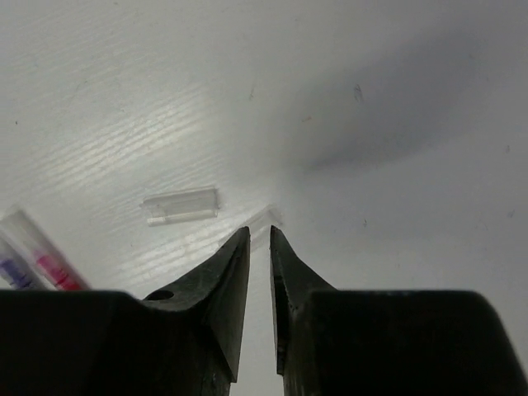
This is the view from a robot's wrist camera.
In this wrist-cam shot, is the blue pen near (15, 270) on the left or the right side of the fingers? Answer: left
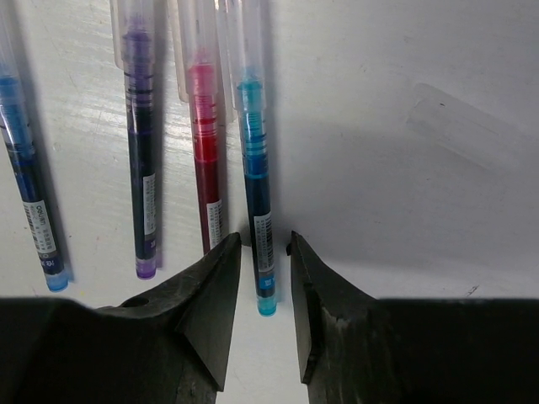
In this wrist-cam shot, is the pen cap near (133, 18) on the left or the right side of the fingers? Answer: left
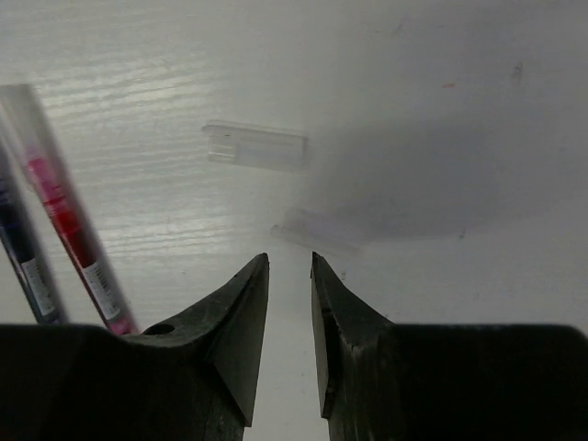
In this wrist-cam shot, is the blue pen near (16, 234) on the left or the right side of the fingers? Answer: left
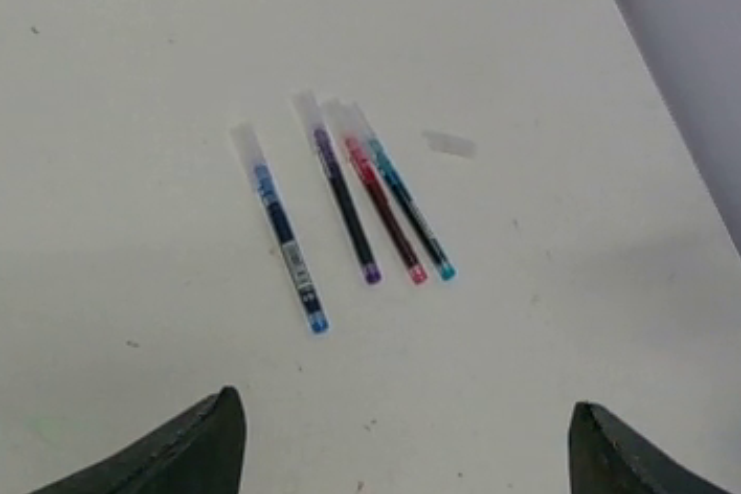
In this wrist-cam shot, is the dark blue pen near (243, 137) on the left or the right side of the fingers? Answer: left
